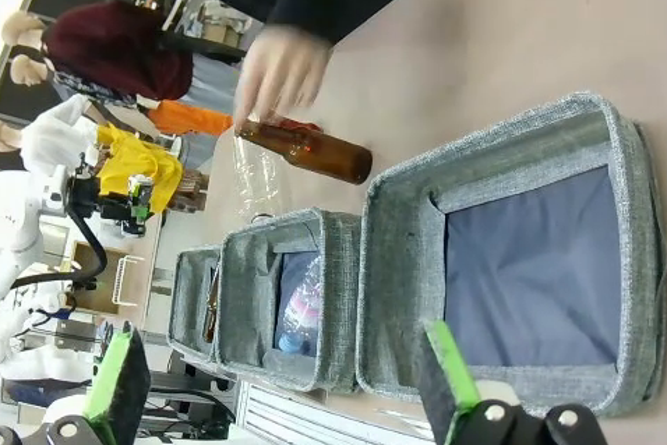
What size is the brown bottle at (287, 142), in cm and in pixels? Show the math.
Real size ≈ 18.6 cm
Opposite edges: (242, 127), (370, 170)
Size in the image = √((370 - 242)² + (170 - 127)²) = 135 px
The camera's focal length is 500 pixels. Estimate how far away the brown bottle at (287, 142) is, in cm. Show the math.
Distance from the camera = focal length × real size / size in the image = 500 × 18.6 / 135 = 68.9 cm
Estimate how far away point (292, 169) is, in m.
0.907
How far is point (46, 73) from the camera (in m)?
2.743
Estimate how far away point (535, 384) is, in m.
0.363
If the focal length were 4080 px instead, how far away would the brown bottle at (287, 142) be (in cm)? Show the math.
Distance from the camera = focal length × real size / size in the image = 4080 × 18.6 / 135 = 562.1 cm
